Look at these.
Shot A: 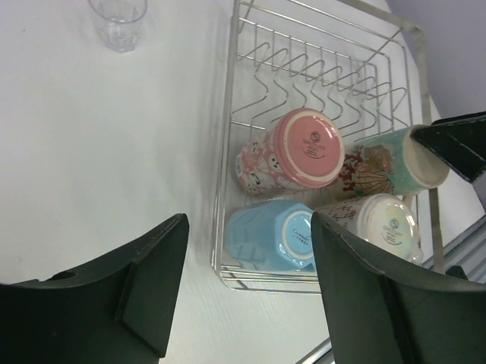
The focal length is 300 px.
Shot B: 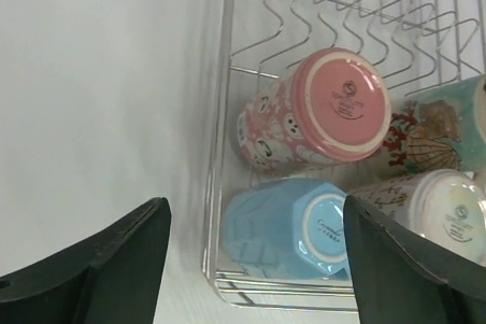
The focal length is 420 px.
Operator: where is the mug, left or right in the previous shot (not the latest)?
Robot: Right.
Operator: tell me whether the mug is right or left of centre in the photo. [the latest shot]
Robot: Right.
